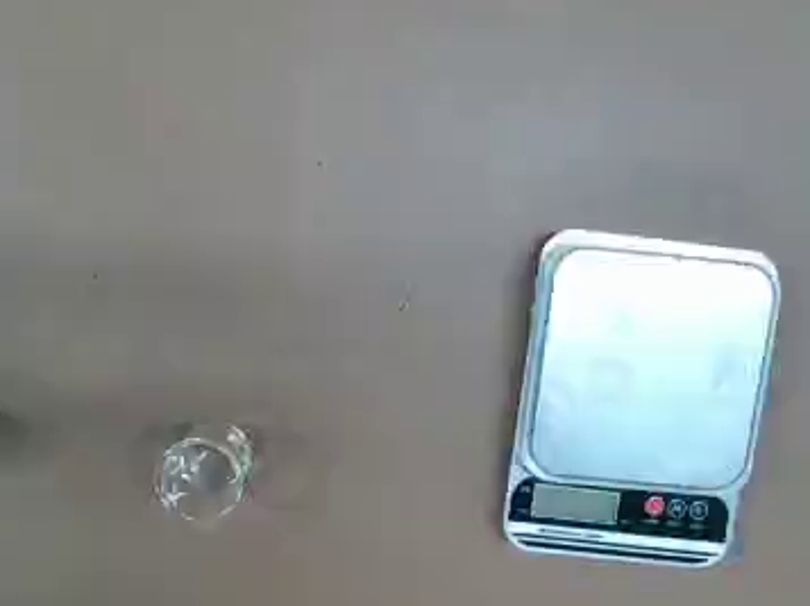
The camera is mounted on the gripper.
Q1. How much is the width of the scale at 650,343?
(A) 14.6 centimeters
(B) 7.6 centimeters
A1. A

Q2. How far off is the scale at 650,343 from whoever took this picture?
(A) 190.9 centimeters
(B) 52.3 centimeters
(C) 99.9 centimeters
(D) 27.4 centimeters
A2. B

